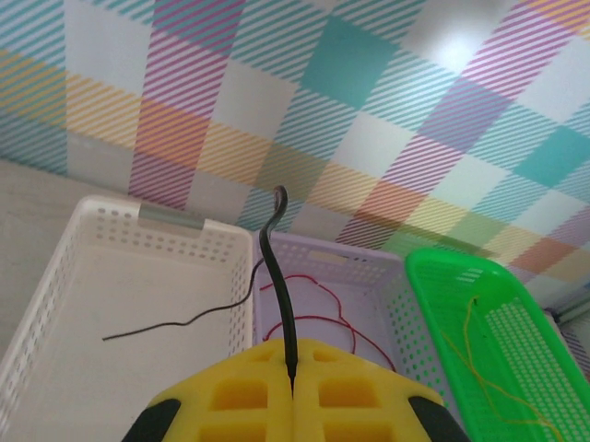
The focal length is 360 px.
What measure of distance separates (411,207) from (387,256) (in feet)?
0.307

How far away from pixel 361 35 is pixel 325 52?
0.043 meters

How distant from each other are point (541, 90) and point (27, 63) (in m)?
0.622

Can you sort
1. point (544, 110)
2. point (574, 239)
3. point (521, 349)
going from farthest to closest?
point (574, 239), point (521, 349), point (544, 110)

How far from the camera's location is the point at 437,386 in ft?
1.500

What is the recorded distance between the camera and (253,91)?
446 mm

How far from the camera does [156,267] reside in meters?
0.480

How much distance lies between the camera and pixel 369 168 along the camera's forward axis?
0.531 metres

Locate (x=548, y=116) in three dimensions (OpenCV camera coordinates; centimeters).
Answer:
(34.3, -14.0, 47.4)

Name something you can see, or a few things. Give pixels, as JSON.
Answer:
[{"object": "separate thin black cable", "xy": [275, 267]}]

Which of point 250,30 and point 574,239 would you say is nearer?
point 250,30

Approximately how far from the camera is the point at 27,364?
330 millimetres

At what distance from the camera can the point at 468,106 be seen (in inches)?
18.21

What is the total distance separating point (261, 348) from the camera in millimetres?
84

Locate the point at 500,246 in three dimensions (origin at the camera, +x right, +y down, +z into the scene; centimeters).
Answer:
(38.9, 4.5, 66.4)

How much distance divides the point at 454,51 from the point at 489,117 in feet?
0.370

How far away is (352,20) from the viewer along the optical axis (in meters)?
0.388

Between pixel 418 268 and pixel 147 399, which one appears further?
pixel 418 268
